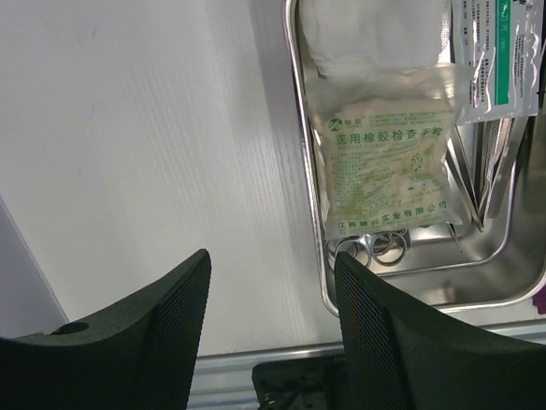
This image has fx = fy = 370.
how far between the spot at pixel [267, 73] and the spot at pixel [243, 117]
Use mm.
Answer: Measured point to point, the spot at pixel [267, 73] and the spot at pixel [243, 117] are 34 millimetres apart.
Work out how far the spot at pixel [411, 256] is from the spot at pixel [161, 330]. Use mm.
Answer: Going straight from the spot at pixel [411, 256] to the spot at pixel [161, 330] covers 253 millimetres.
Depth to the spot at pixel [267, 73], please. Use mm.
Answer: The spot at pixel [267, 73] appears at a camera distance of 241 millimetres.
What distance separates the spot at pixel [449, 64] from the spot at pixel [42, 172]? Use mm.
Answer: The segment joining the spot at pixel [449, 64] and the spot at pixel [42, 172] has a length of 296 millimetres.
